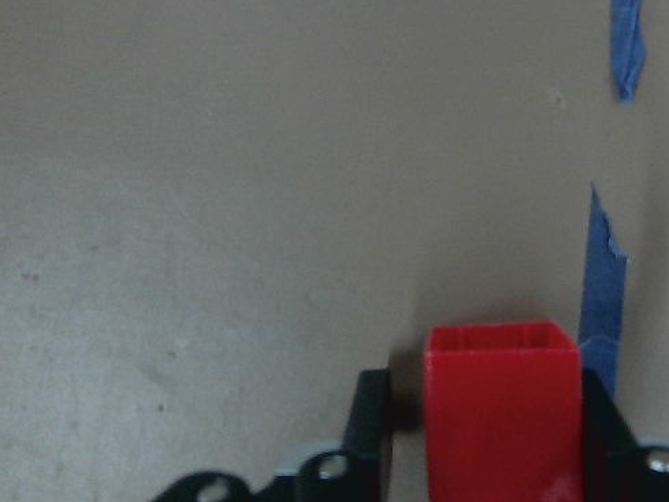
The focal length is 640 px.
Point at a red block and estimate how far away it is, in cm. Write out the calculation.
Location: (501, 383)
Edges: (425, 415), (580, 413)
Apparent span = sqrt((580 - 425)^2 + (415 - 413)^2) = 155 px
Physical span: about 3.1 cm
Depth = focal length * physical span / apparent span = 640 * 3.1 / 155 = 12.8 cm
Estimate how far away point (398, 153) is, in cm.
16.2
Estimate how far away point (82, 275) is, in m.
0.16
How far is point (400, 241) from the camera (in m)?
0.16
